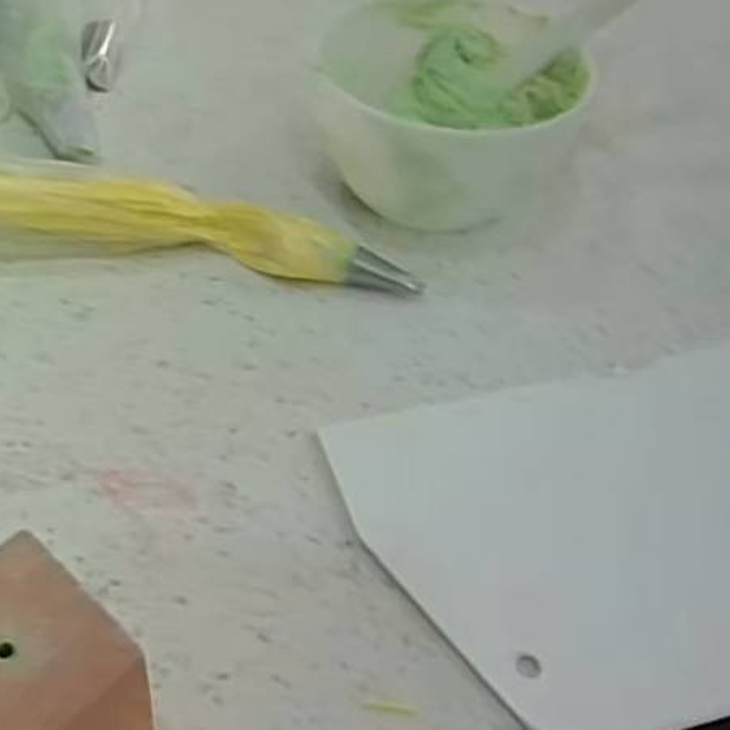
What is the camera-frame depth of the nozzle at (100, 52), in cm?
54.2
